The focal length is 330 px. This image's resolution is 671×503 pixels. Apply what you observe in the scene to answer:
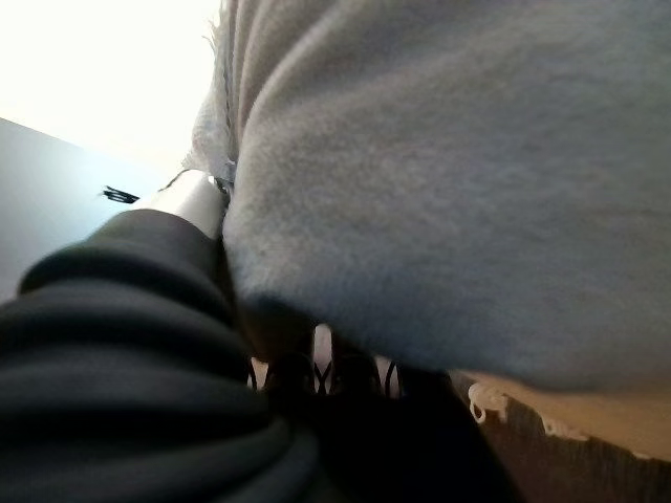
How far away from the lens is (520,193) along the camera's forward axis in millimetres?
52

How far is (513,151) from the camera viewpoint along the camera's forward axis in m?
0.052

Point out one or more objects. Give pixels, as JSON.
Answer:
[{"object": "cushion", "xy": [451, 156]}]

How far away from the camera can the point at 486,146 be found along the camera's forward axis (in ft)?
0.174
